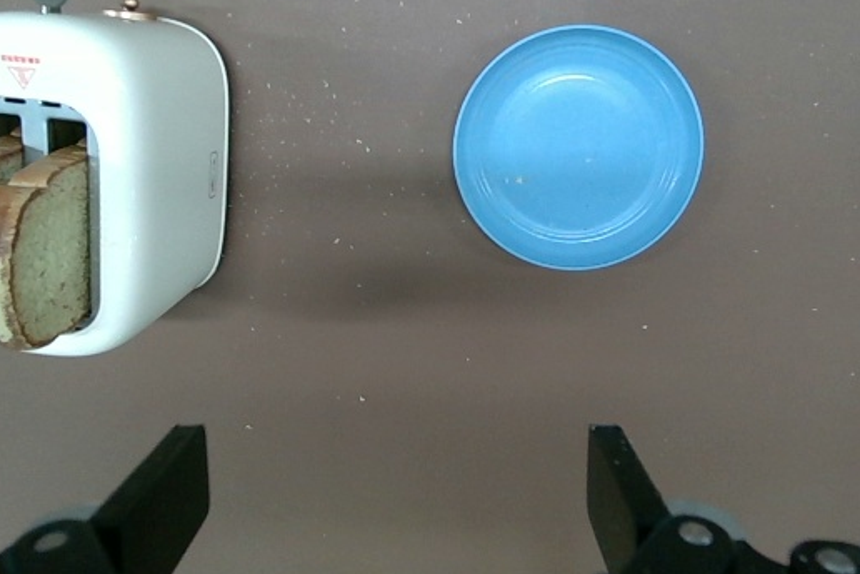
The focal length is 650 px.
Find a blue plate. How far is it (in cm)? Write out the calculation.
Position in the image: (577, 137)
Opposite edges: (454, 147), (702, 147)
Size in the image = 702 − 454 = 248 px
Actual size ≈ 19.9 cm
Depth = focal length × actual size ÷ size in the image = 650 × 19.9 ÷ 248 = 52.2 cm
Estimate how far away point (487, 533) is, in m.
0.628
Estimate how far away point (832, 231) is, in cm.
54.8
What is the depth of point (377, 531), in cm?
63.3
